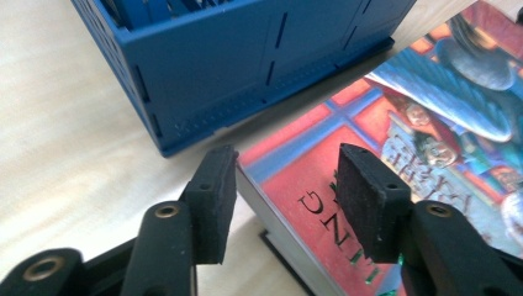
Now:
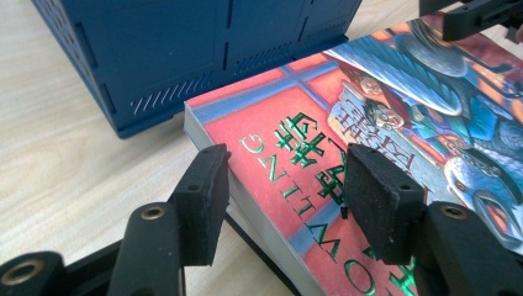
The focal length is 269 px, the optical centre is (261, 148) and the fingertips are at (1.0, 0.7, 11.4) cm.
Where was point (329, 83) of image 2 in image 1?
[376, 116]
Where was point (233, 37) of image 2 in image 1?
[280, 55]
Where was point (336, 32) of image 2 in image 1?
[382, 36]
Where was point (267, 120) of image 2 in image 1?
[321, 172]
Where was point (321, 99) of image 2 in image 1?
[370, 138]
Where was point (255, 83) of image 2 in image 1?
[303, 126]
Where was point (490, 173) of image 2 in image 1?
out of view
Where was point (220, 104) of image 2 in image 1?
[271, 157]
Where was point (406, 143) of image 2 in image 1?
[460, 182]
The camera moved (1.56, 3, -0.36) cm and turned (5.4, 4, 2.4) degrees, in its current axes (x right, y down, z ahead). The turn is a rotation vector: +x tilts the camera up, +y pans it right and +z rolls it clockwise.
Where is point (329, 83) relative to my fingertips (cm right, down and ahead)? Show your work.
In image 1: (376, 116)
Lens distortion: small
Without the rotation = (376, 116) rotated by (-5.4, -4, -2.4) degrees = (353, 138)
Parallax in y = 138 - 83 = 55 px
Pixels from centre = 138 - 148 = -10 px
Depth = (focal length × move down - pixels from centre × move ahead) / parallax = (269 × 3 - (-10) × (-0.36)) / 55 = (807 - 3.6) / 55 = 803.4 / 55 = 14.6 cm
Right of the camera = (x - centre x) × depth / focal length = (329 - 261) × 14.6 / 269 = 3.7 cm
Down from the camera = (y - centre y) × depth / focal length = (83 - 148) × 14.6 / 269 = -3.5 cm
From the fingertips = (right, down, depth) - fingertips = (3.7, -3.5, 14.6) - (1.0, 0.7, 11.4) = (2.7, -4.2, 3.2) cm
Between the fingers? no
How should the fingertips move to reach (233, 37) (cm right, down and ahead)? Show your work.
In image 1: (280, 55)
Lens distortion: small
Without the rotation = (280, 55) rotated by (-5.4, -4, -2.4) degrees = (258, 82)
Parallax in y = 82 - 37 = 45 px
Pixels from centre = 82 - 148 = -66 px
Depth = (focal length × move down - pixels from centre × move ahead) / parallax = (269 × 3 - (-66) × (-0.36)) / 45 = (807 - 23.76) / 45 = 783.24 / 45 = 17.4 cm
Right of the camera = (x - centre x) × depth / focal length = (233 - 261) × 17.4 / 269 = -1.8 cm
Down from the camera = (y - centre y) × depth / focal length = (37 - 148) × 17.4 / 269 = -7.2 cm
From the fingertips = (right, down, depth) - fingertips = (-1.8, -7.2, 17.4) - (1.0, 0.7, 11.4) = (-2.8, -7.9, 6.0) cm
Between the fingers? no
